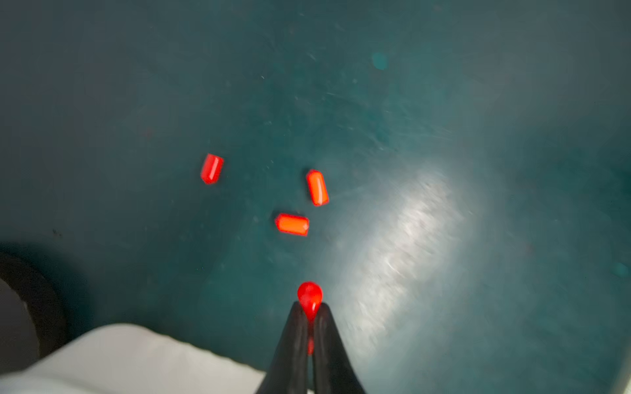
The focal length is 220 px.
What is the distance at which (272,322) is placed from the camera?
0.548 feet

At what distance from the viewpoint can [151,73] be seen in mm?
155

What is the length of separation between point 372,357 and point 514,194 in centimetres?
17.4

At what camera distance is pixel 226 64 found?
0.160 metres

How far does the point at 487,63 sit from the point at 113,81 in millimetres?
286

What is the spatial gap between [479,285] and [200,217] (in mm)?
231

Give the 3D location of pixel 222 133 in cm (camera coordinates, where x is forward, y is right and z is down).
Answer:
(16.1, -6.6, -4.0)

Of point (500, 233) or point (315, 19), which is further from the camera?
point (500, 233)

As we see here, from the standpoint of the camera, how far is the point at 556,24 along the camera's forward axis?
189 mm

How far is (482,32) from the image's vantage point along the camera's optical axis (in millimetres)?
182

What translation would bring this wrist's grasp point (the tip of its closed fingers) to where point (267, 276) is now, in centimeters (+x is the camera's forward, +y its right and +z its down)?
(7.1, -3.4, 1.0)

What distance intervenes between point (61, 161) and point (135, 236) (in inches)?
2.63

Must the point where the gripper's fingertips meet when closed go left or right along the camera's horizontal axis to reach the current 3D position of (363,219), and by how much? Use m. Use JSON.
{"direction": "right", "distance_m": 0.040}

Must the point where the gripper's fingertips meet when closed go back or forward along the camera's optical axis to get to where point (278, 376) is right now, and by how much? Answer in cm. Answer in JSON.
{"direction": "back", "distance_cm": 3.5}

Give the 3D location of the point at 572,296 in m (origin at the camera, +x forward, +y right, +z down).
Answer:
(0.197, 0.232, 0.088)

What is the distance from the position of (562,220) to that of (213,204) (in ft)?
0.965

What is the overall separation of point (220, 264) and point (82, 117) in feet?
0.435

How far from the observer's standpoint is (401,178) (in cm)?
17.7

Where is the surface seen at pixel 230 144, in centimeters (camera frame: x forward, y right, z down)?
(16.1, -6.0, -3.2)

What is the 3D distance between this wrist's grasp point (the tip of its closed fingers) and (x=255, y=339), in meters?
0.098

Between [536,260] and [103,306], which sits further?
[536,260]

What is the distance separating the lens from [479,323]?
0.614 ft

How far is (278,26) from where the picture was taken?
0.164 metres

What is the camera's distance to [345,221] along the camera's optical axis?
0.565ft
